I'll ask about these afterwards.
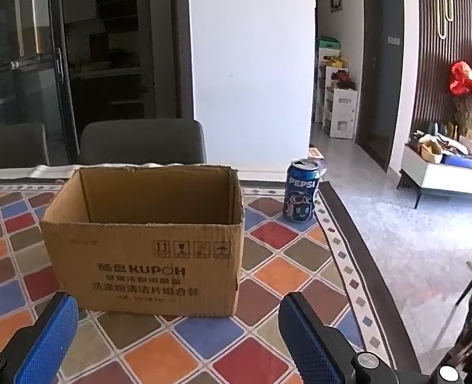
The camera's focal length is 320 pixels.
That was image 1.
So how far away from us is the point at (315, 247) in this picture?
about 0.53 m
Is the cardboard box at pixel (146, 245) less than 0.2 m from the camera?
no
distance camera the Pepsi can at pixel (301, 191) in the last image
about 0.57 m
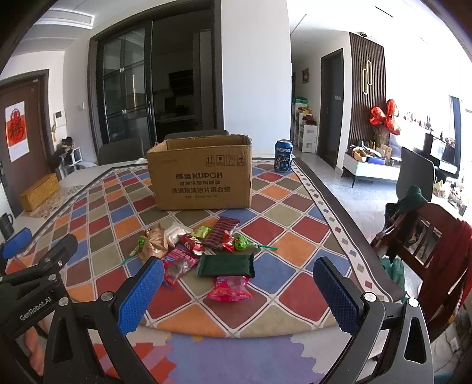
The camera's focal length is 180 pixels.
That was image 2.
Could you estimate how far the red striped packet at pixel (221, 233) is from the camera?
about 0.34 m
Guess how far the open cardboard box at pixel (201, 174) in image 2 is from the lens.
about 0.38 m
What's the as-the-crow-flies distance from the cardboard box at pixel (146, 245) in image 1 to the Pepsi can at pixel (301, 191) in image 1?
about 0.34 m
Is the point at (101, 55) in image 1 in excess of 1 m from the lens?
yes
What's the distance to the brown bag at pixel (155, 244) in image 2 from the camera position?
about 0.26 m
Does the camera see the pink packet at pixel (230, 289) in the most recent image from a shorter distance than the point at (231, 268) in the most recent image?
yes
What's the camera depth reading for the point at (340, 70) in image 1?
about 3.55 m
